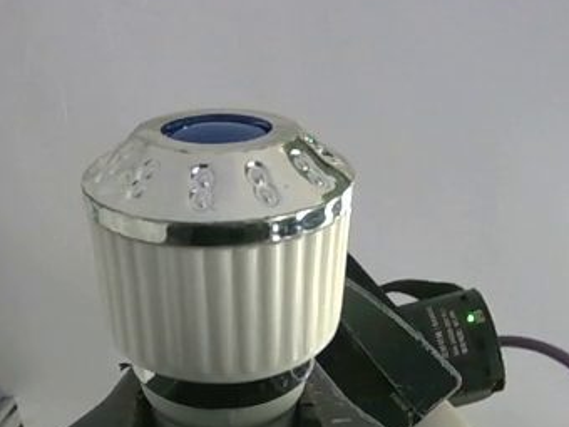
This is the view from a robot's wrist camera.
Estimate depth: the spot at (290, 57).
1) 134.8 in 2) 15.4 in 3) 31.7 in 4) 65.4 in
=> 3)
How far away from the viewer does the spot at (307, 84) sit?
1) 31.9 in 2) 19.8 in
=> 1)
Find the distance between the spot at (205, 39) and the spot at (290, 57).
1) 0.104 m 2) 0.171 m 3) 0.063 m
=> 1)
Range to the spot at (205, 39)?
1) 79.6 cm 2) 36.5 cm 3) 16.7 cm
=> 1)
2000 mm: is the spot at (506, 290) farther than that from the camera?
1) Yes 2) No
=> 2)
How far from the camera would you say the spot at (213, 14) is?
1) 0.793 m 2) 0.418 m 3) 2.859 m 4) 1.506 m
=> 1)
